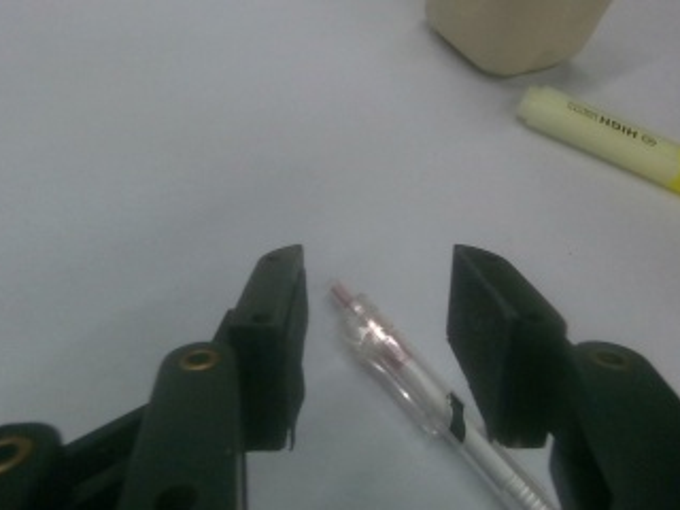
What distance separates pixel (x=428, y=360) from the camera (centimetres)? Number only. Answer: 16.0
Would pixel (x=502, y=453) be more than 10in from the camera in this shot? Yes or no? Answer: no
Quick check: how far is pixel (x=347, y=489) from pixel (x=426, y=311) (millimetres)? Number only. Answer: 67
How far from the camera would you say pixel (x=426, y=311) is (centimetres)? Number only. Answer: 17.1
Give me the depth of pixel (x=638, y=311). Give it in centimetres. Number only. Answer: 18.5
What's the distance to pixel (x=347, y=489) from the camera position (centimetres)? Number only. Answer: 13.3
